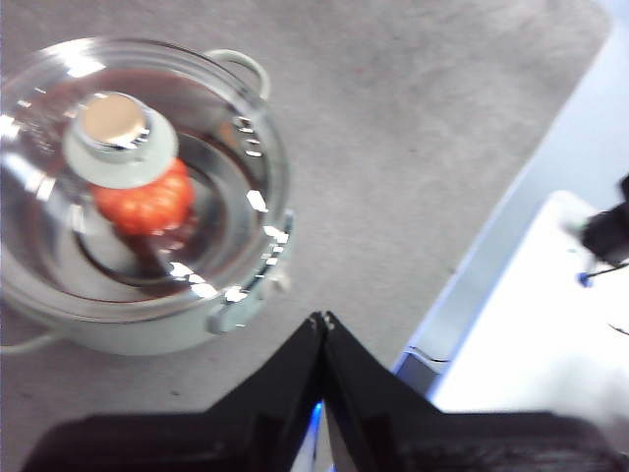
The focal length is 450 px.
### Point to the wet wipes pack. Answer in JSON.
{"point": null}

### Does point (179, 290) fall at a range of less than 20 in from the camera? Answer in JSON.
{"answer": true}

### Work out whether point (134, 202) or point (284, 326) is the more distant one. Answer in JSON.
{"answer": "point (284, 326)"}

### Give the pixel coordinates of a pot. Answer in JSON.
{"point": [158, 325]}

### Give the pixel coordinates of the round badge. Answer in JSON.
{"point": null}

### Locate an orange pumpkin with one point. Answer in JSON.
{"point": [148, 204]}

